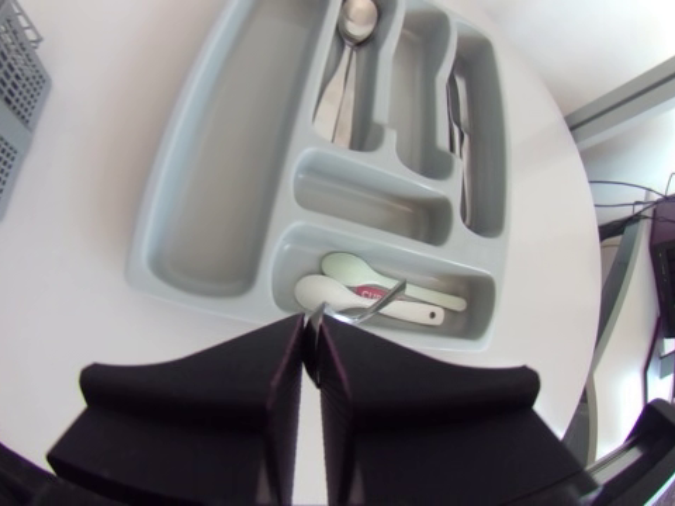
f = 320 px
Prompt: Would the thin metal utensil near (386, 298) be more than 600 mm from the camera in this shot?
Response: no

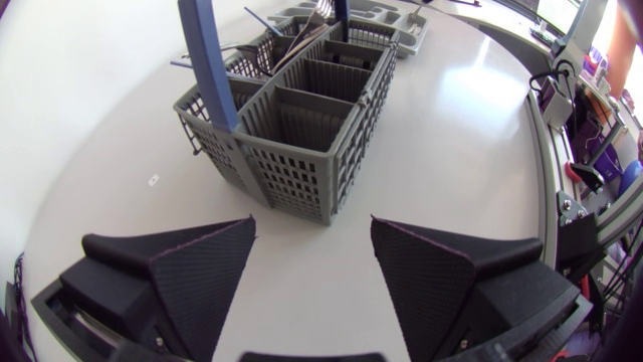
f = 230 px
Prompt: Would the surface at (286, 186) be more than 300 mm from the camera in this shot?
Response: no

